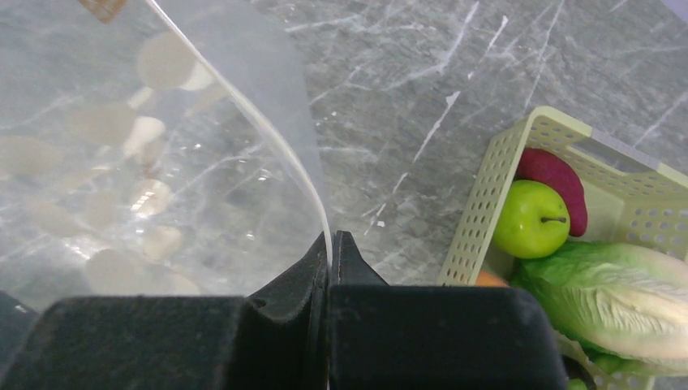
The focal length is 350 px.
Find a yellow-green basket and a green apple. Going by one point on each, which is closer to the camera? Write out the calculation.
Yellow-green basket: at (636, 190), depth ≈ 39.0 cm
Green apple: at (534, 223), depth ≈ 33.1 cm
Compare the depths: 33.1 < 39.0
Closer to the camera: green apple
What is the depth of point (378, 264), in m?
0.378
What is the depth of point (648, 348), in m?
0.266
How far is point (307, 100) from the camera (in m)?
0.374
